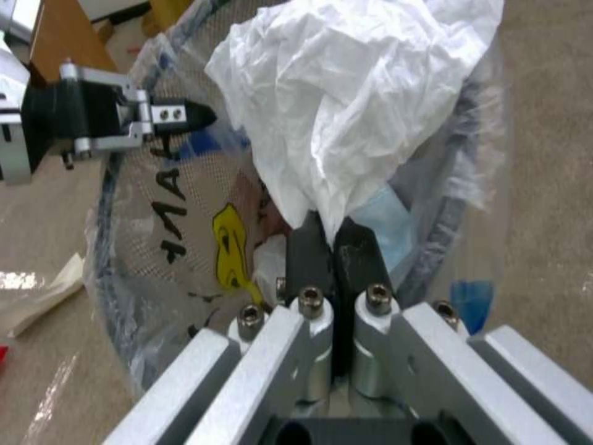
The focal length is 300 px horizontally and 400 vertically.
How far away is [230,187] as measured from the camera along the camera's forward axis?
0.945 feet

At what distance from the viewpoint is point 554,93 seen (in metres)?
0.644

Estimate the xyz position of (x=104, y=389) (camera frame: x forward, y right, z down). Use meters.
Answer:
(0.651, -0.419, 0.270)

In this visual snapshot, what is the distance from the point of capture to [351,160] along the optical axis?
11.6 cm

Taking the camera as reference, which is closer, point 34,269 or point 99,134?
point 99,134

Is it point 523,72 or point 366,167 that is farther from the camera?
point 523,72

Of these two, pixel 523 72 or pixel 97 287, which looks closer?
pixel 97 287

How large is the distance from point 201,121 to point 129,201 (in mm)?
76

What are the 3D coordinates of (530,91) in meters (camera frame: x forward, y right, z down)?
(0.663, 0.513, -0.217)

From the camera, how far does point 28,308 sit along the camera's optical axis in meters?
0.772

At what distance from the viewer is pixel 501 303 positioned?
0.472m

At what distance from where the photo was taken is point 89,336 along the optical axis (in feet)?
2.376

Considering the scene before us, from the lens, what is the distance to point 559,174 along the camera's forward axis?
551mm

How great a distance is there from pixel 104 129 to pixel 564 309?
59.3 centimetres

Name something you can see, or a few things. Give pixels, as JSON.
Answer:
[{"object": "crumpled white tissue", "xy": [359, 104]}, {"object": "blue mask", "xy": [385, 217]}]

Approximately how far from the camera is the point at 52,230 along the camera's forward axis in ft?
3.186

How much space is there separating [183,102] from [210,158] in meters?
0.044

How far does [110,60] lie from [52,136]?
1394 mm
